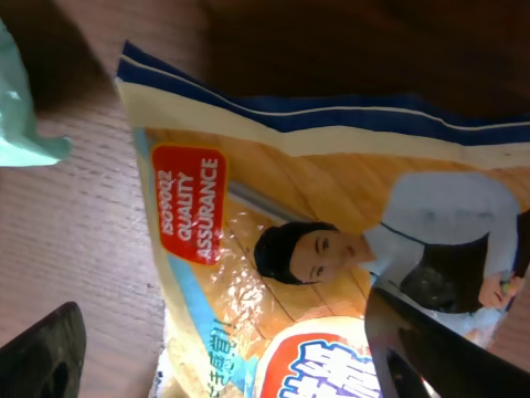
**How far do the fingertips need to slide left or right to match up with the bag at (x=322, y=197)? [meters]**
0.025 meters to the right

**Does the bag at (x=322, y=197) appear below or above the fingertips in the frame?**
above

